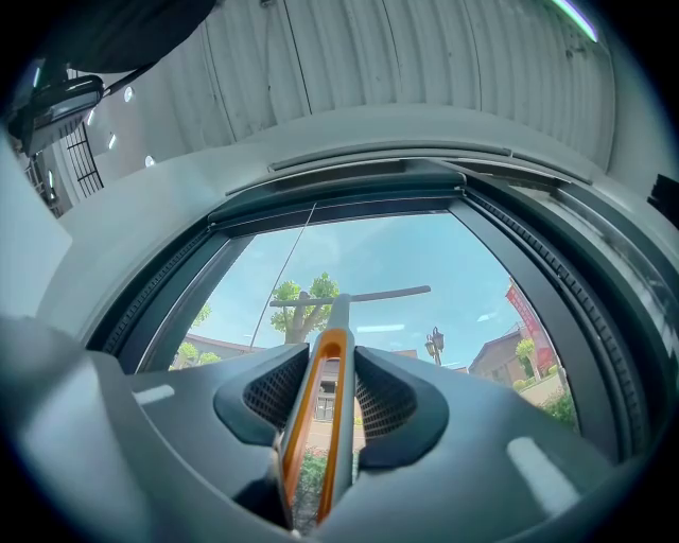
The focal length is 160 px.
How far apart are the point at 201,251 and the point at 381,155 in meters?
0.671

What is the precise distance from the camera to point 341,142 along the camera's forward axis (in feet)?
2.908

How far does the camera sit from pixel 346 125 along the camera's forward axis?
33.10 inches

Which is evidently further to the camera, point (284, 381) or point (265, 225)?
point (265, 225)

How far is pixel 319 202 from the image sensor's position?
399 mm

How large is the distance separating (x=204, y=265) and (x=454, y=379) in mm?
608

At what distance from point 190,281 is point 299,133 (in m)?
1.111

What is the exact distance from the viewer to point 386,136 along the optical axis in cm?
83.2

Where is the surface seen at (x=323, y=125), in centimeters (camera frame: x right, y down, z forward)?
(-7.8, -95.7, 85.9)

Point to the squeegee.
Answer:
(337, 317)

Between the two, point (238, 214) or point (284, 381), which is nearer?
point (284, 381)

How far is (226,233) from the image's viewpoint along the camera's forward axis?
49.8 cm

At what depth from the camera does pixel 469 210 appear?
313mm

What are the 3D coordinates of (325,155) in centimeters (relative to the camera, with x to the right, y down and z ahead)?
(-6.2, -73.6, 91.1)

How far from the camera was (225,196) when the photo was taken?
1.942 ft

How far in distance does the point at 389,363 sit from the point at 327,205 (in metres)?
0.386

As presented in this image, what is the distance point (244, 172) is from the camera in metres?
0.715

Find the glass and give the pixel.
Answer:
[447, 255]

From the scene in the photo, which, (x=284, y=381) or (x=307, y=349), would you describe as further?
(x=307, y=349)
